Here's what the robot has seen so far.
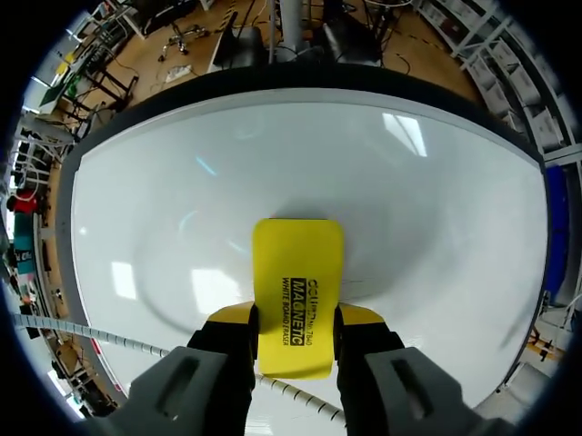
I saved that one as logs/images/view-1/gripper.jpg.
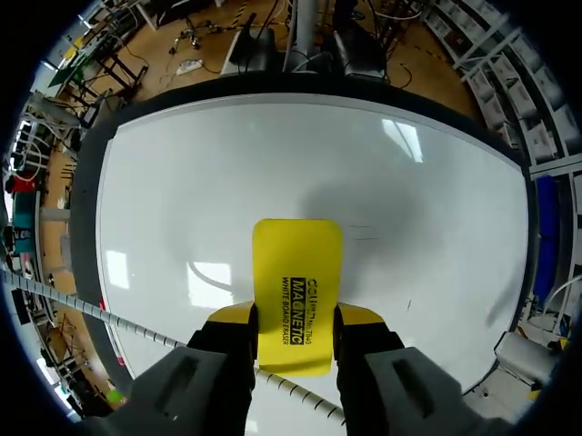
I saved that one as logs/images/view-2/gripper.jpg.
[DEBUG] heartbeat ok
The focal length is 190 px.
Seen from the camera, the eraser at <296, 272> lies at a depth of 9.4 centimetres.
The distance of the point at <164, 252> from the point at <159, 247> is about 0.9 centimetres.
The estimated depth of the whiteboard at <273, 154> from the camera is 18.5 centimetres.
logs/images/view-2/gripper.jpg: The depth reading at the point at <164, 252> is 18.0 centimetres.
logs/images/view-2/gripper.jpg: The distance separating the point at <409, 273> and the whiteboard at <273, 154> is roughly 19.7 centimetres.
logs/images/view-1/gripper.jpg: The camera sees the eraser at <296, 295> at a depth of 9.2 centimetres.
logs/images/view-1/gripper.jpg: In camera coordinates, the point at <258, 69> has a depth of 13.3 centimetres.
